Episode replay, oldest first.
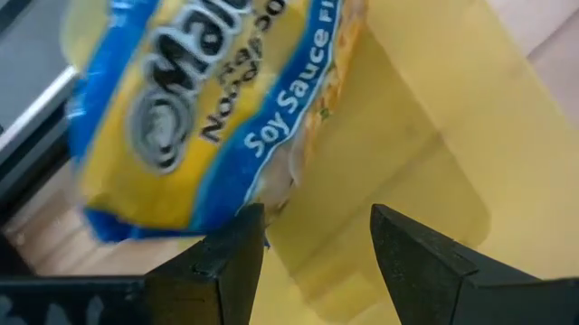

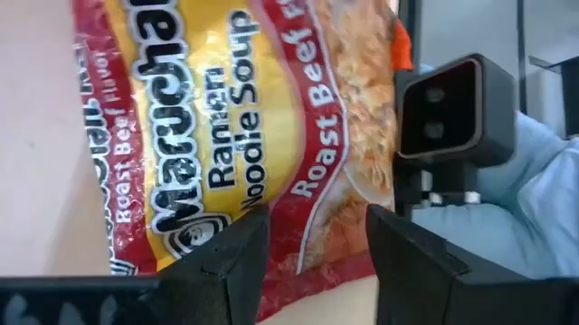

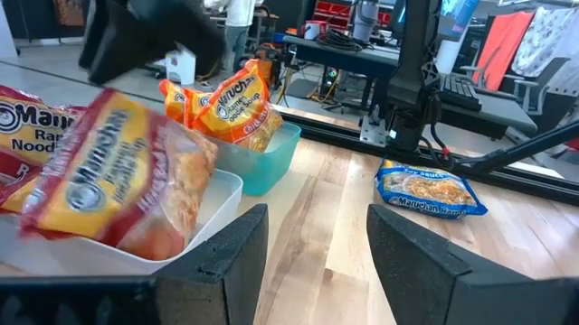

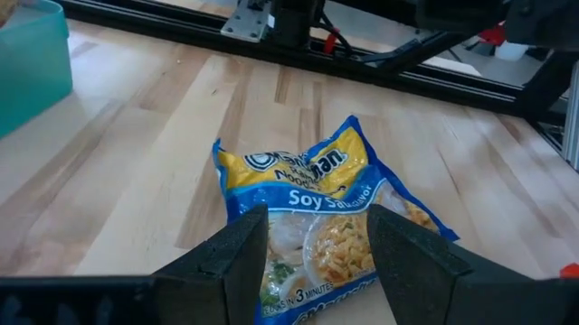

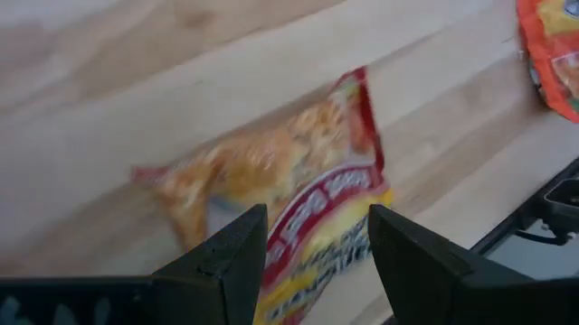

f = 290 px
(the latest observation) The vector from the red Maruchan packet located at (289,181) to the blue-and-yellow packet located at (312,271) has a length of 68 millimeters.
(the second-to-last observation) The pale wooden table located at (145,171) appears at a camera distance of 209 millimeters.
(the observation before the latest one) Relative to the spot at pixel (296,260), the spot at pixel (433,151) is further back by 155 millimeters.
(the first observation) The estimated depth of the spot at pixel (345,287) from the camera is 159 millimeters.
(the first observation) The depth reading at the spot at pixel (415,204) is 153 millimeters.
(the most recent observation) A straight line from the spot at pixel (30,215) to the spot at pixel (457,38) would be 307 millimeters long.
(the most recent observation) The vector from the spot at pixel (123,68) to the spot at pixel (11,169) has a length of 72 millimeters.
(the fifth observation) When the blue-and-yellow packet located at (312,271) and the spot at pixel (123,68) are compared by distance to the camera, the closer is the spot at pixel (123,68).
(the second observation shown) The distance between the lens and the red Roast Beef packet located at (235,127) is 88 millimeters.
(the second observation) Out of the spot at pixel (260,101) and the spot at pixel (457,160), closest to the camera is the spot at pixel (260,101).
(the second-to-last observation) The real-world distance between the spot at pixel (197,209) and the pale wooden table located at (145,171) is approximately 50 millimeters.
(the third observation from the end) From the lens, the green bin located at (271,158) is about 355 millimeters away.
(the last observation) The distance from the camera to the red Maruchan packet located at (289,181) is 194 millimeters.
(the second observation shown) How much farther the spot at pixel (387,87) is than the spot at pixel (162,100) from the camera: 25 millimeters.
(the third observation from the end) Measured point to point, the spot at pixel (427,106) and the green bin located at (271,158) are 313 millimeters apart.
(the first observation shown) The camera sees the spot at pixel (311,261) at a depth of 161 millimeters.
